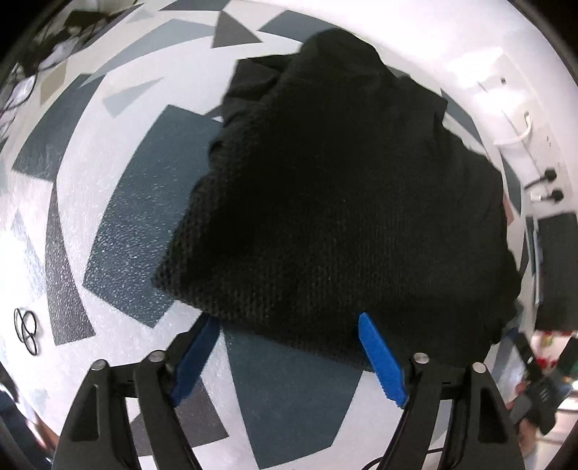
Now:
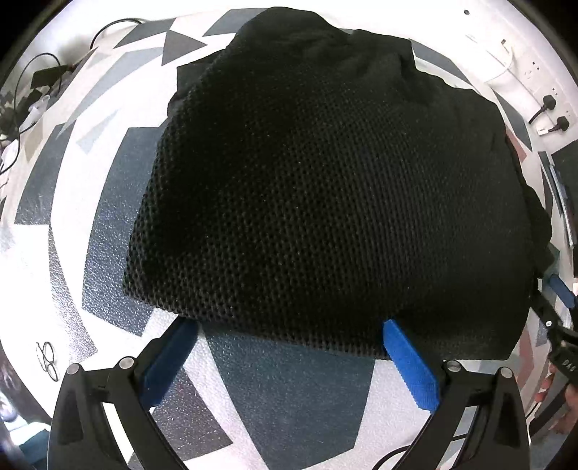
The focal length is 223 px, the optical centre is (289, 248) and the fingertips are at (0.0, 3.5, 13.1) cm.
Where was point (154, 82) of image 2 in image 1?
[201, 63]
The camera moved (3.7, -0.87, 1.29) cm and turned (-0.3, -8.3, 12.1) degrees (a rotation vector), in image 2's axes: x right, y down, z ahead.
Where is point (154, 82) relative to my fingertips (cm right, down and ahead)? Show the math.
Match in image 1: (201, 63)
Lens distortion: too large to triangulate
Estimated depth ≈ 13.6 cm
Right of the camera ≈ -12.8 cm
Down from the camera ≈ -15.7 cm
Offset = (right, down, depth) - fingertips = (-12.8, -15.7, 13.6) - (0.0, 3.5, 13.1) = (-12.8, -19.2, 0.5) cm
Between the fingers? no
